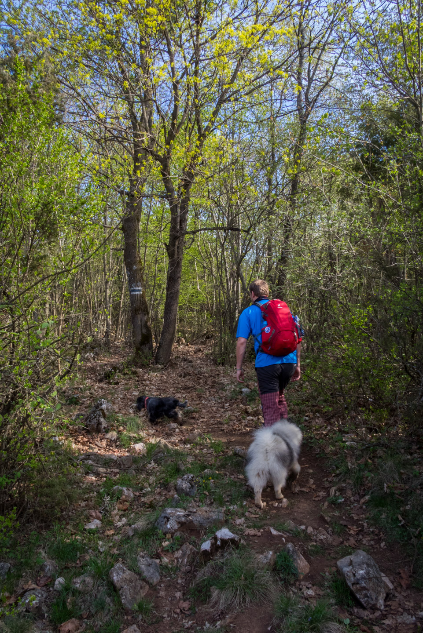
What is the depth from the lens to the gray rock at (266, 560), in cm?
286.1
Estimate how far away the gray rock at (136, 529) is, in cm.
347.9
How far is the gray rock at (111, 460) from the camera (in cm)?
482.0
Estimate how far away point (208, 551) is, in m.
3.014
